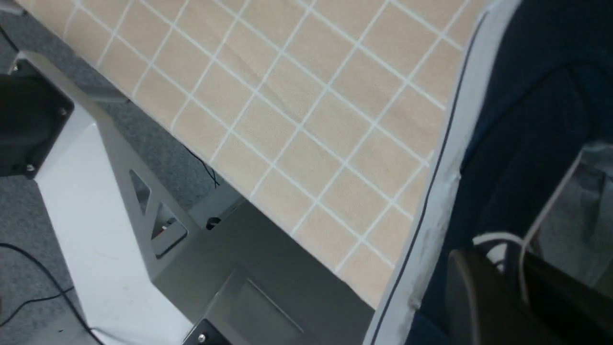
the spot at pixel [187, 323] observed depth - 48 centimetres
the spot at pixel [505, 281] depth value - 10 centimetres
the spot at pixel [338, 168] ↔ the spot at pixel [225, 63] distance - 13 centimetres
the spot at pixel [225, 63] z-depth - 36 centimetres
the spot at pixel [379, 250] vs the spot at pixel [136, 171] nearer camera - The spot at pixel [379, 250]
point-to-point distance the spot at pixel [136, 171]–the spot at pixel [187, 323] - 18 centimetres
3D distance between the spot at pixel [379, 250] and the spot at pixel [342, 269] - 3 centimetres
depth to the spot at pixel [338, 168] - 34 centimetres
